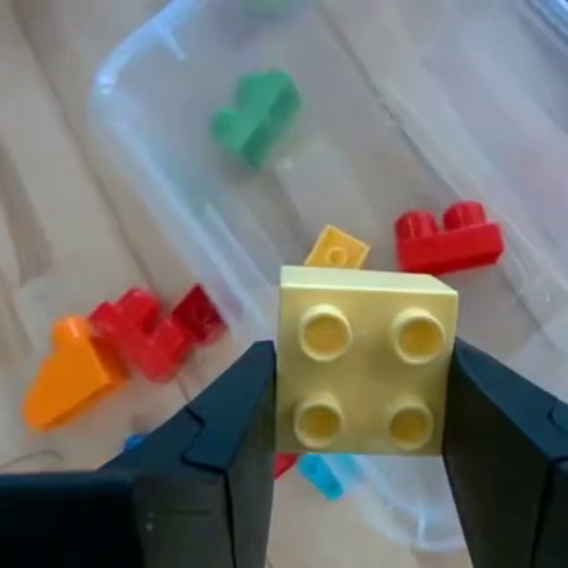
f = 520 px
Query: If the red two-stud block seen at (437,253) were pushed straight toward the green block seen at (248,125), which way would it move from the camera's view, right or left?
Result: Left
Query: Suppose I flip the picture like a mirror. Where does the pale yellow block seen at (368,322) land relative to the green block seen at (248,125): left or right?
Result: Left
Query: If I add a logo on one half, which half makes it overlap the red two-stud block seen at (437,253), right or left?
Result: Right
Query: If the two objects were slid sideways until they lined up along the camera's line of sight, which would block the other from view, the green block seen at (248,125) or the pale yellow block seen at (368,322)?
Result: The pale yellow block
Query: Under the convention that brightness falls off with distance from the lens in a depth image, which object shows up more dimly, the green block seen at (248,125) or the pale yellow block seen at (368,322)?
Result: The green block
